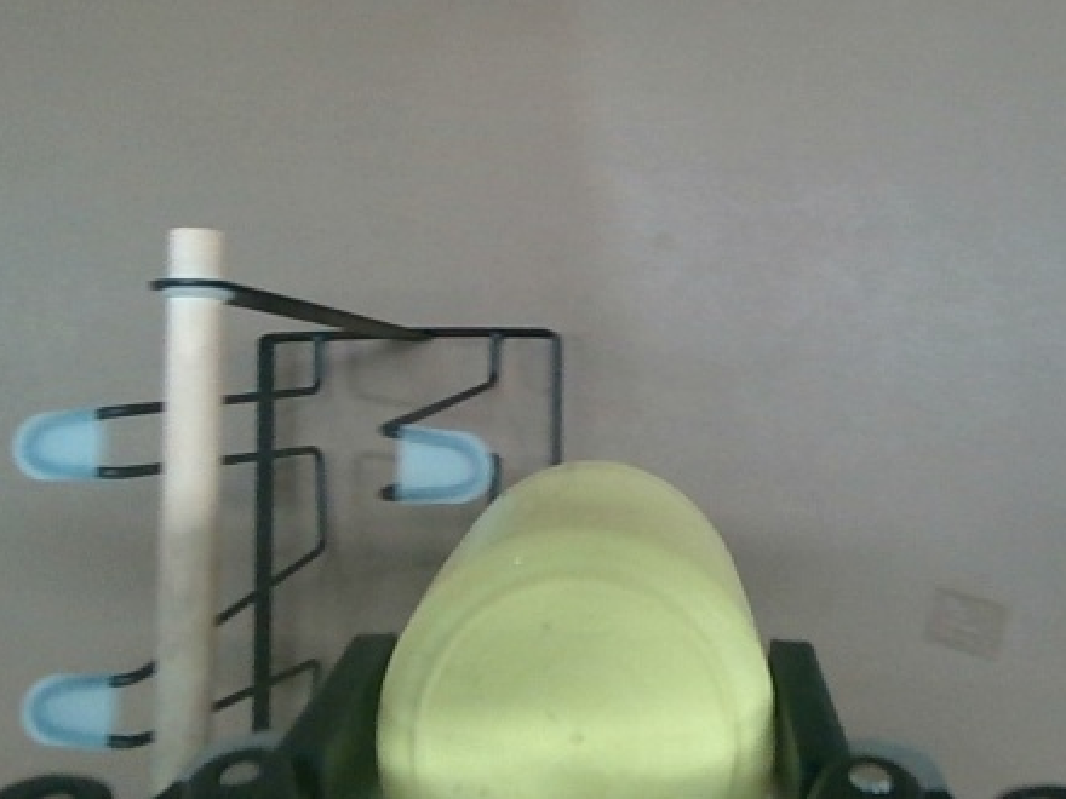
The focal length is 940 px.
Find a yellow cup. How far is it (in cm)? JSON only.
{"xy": [577, 737], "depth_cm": 12.9}
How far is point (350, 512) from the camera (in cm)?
40.6
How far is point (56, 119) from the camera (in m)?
0.43
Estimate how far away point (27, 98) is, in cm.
43.5
